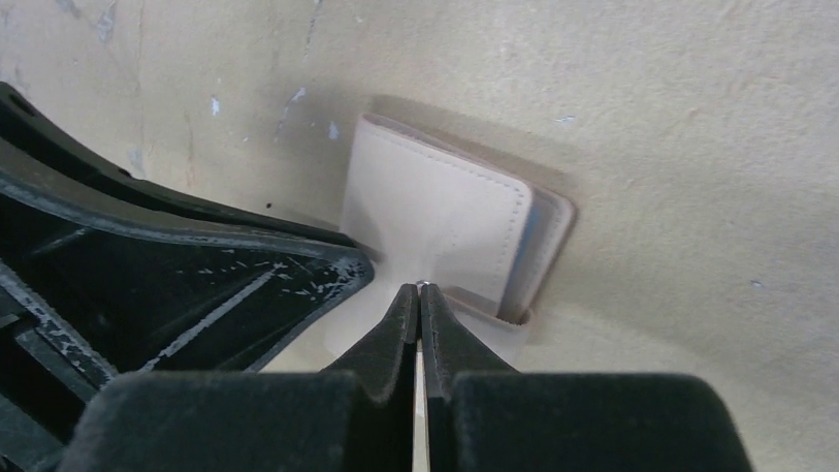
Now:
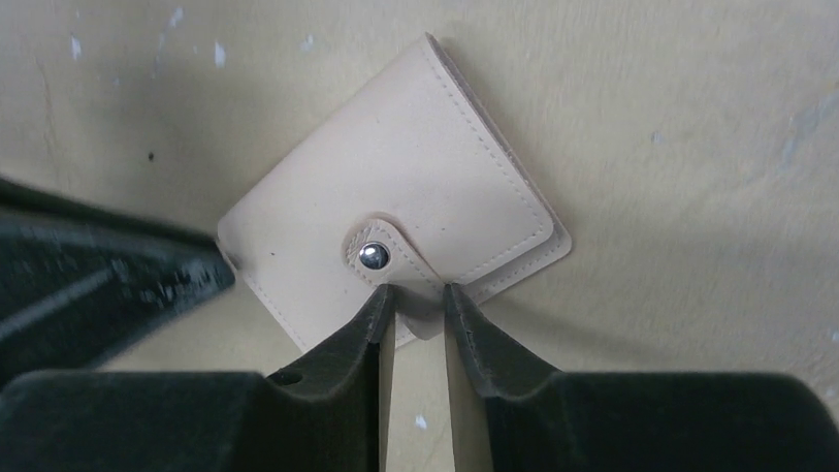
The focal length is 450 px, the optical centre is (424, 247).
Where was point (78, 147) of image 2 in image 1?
[211, 186]
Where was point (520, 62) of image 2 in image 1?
[619, 187]
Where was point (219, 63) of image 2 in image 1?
[332, 138]
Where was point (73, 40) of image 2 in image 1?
[214, 100]
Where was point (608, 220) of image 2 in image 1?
[691, 349]
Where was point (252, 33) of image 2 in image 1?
[363, 118]
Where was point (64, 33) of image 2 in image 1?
[207, 93]
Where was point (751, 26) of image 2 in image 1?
out of view
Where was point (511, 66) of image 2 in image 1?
[609, 189]
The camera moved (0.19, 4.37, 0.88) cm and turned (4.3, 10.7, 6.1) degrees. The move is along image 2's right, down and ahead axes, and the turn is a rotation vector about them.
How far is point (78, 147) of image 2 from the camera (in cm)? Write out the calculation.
In image 1: (211, 186)
Lens distortion: small
Without the rotation = (211, 186) rotated by (-4.3, -10.7, -6.1) degrees = (94, 245)
Shift in y = 245 - 147 = 98 px
Pixels from centre = 245 - 247 = -2 px
Depth = (focal length * move down - pixels from centre * move ahead) / shift = (450 * 4.37 - (-2) * 0.88) / 98 = (1966.5 - (-1.76)) / 98 = 1968.26 / 98 = 20.1 cm
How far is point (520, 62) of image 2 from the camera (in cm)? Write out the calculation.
In image 1: (619, 187)
Lens distortion: small
Without the rotation = (619, 187) rotated by (-4.3, -10.7, -6.1) degrees = (520, 209)
Shift in y = 209 - 62 = 147 px
Pixels from centre = 209 - 247 = -38 px
Depth = (focal length * move down - pixels from centre * move ahead) / shift = (450 * 4.37 - (-38) * 0.88) / 147 = (1966.5 - (-33.44)) / 147 = 1999.94 / 147 = 13.6 cm
